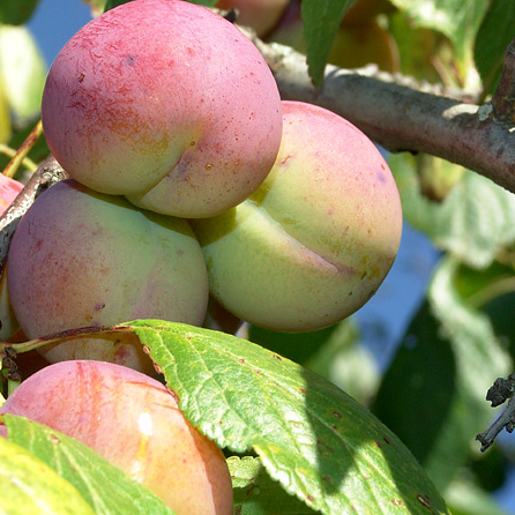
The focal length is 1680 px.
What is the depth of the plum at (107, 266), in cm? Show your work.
Opposite edges: (6, 279), (208, 279)
Real size ≈ 3.5 cm
Size in pixels = 208 − 6 = 202 px
Distance = focal length × real size / size in pixels = 1680 × 3.5 / 202 = 29.1 cm
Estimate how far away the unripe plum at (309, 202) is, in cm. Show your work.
Opposite edges: (368, 138), (237, 318)
Real size ≈ 3.9 cm
Size in pixels = √((368 − 237)² + (318 − 138)²) = 223 px
Distance = focal length × real size / size in pixels = 1680 × 3.9 / 223 = 29.4 cm
